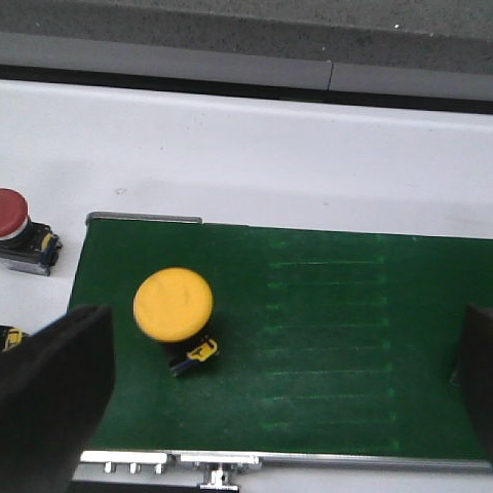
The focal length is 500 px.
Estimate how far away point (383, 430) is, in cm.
29.3
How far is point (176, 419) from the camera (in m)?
0.288
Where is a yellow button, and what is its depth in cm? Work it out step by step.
Pixel: (174, 298)
Edges: (134, 304), (212, 304)
Size in pixels = 212 - 134 = 78 px
Real size ~ 4.0 cm
Depth = focal length * real size / size in pixels = 500 * 4.0 / 78 = 25.6 cm
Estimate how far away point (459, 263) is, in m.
0.346
